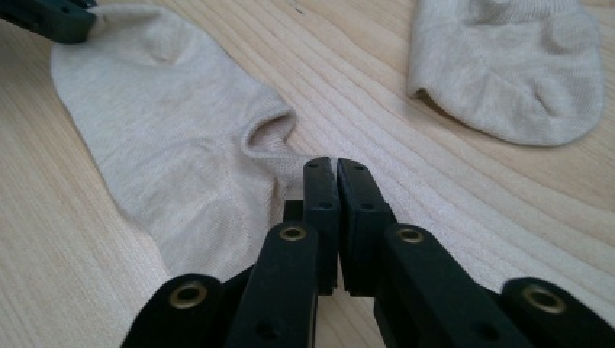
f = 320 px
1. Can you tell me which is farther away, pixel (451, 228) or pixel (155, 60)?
Pixel (155, 60).
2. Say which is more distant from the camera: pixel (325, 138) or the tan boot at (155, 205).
I can't tell, because I don't see any tan boot.
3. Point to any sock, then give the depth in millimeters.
(167, 152), 120 mm
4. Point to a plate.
I can't spot any plate.
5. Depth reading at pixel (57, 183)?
Around 141 mm.
